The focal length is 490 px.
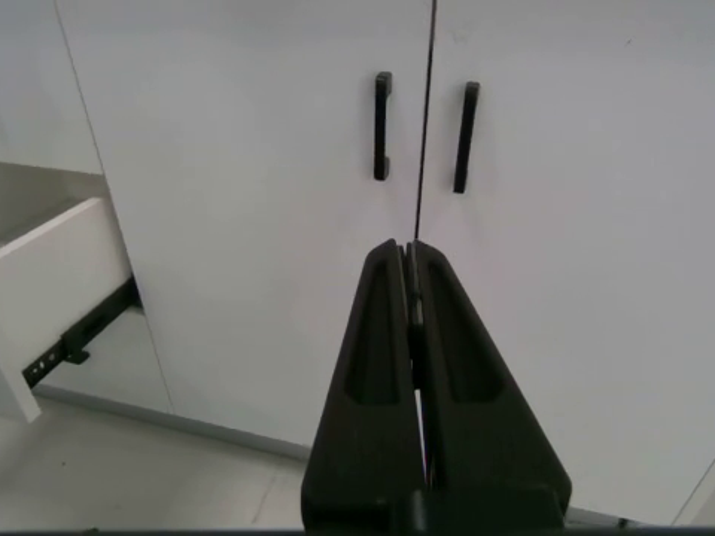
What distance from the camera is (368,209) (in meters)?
0.559

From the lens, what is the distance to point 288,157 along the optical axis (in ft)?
1.791

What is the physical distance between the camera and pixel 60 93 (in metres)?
0.583

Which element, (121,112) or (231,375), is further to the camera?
(231,375)

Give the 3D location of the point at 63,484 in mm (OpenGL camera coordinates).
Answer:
(-491, -362, -809)

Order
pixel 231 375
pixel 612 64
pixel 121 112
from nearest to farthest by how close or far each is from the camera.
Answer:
1. pixel 612 64
2. pixel 121 112
3. pixel 231 375

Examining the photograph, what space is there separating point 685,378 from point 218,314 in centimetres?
62.6

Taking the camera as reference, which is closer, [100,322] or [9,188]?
[100,322]

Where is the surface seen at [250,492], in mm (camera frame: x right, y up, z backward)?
(-174, -365, -784)

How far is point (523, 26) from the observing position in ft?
1.379

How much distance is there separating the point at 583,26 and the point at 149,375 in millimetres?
788

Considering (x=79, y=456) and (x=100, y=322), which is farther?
(x=79, y=456)

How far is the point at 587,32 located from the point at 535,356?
38.6cm

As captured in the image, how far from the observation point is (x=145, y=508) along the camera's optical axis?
0.772 meters

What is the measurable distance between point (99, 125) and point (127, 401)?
0.518 m

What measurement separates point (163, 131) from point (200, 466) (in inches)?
22.03

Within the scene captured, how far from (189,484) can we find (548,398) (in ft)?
1.926

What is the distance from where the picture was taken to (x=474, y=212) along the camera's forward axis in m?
0.530

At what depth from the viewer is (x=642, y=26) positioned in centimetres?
39.6

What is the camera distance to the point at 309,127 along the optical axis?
52.0 centimetres

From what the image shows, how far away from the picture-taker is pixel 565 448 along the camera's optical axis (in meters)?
0.704

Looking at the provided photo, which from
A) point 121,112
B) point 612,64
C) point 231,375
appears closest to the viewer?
point 612,64

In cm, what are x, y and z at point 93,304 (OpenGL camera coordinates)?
(-34.5, -4.8, -63.4)
